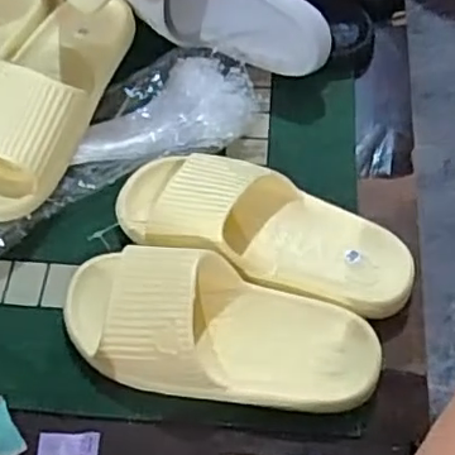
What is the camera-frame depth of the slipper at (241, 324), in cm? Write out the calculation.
Opposite edges: (63, 308), (381, 347)
Physical size across the view ≈ 24.2 cm
Size in pixels = √((381 − 63)² + (347 − 308)²) = 320 px
Focal length ≈ 700 px
Distance = focal length × physical size / size in pixels = 700 × 24.2 / 320 = 52.9 cm
